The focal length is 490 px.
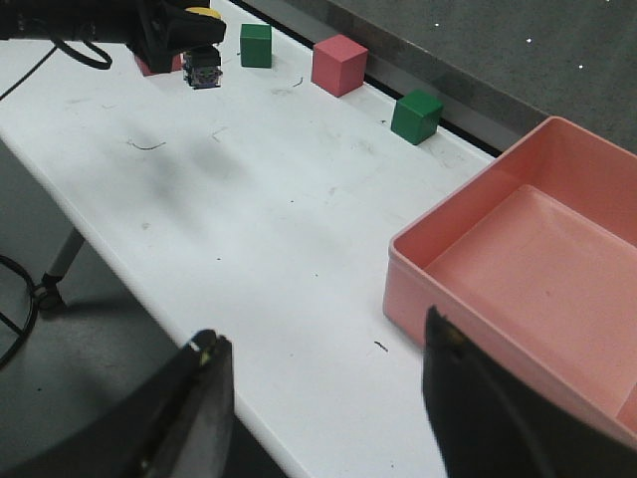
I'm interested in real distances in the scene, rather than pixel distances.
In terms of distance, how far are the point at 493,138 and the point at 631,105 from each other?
167mm

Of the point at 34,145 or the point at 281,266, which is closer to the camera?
the point at 281,266

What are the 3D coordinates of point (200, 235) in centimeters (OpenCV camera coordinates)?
(-12.8, 0.9, 54.8)

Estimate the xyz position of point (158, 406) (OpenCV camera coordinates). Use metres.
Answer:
(-0.025, 0.029, 0.079)

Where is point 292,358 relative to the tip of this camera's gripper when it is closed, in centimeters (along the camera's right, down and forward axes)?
(-2.5, 9.1, 34.4)

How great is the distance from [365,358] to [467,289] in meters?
0.139

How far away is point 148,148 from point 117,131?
0.055m

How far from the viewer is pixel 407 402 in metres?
0.442

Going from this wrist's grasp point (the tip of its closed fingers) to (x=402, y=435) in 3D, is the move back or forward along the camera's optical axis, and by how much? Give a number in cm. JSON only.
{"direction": "forward", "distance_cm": 30.6}

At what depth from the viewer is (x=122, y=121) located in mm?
669

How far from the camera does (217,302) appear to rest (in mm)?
494

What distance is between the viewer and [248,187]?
1.991ft

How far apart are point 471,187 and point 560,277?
0.503ft

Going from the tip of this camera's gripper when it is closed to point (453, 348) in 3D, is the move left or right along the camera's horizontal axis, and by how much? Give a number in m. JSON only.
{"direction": "right", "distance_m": 0.024}

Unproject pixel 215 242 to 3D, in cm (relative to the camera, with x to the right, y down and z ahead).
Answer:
(-11.1, 1.7, 54.3)

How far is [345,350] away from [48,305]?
1093 millimetres

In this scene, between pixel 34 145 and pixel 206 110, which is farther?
pixel 206 110

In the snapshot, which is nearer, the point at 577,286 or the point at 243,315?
the point at 243,315

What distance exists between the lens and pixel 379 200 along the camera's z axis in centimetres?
61.0

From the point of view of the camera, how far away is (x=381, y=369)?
1.513ft

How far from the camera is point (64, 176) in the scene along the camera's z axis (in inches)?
23.21

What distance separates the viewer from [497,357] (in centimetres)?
39.9

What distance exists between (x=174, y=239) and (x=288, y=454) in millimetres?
257

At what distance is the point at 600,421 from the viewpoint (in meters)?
0.353

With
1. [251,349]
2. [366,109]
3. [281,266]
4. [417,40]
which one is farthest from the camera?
[366,109]

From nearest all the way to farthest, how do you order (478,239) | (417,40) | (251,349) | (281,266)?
(251,349) < (281,266) < (478,239) < (417,40)

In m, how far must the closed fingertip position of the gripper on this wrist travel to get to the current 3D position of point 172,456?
0.047
